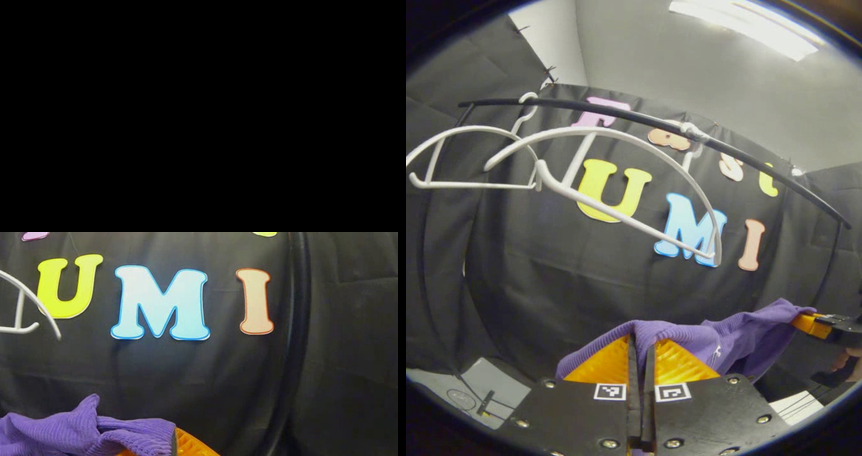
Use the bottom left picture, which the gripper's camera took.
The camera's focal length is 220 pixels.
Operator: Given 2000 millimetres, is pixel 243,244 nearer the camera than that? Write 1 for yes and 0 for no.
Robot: 1
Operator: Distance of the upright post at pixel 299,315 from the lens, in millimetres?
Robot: 821 millimetres.
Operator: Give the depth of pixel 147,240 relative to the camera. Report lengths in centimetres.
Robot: Estimated at 76.0 centimetres.
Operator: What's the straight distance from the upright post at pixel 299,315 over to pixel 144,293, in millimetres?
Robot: Approximately 648 millimetres.
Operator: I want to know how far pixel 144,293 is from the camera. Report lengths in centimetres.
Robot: It's 73.3 centimetres away.
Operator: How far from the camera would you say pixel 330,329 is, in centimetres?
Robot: 69.9 centimetres from the camera.
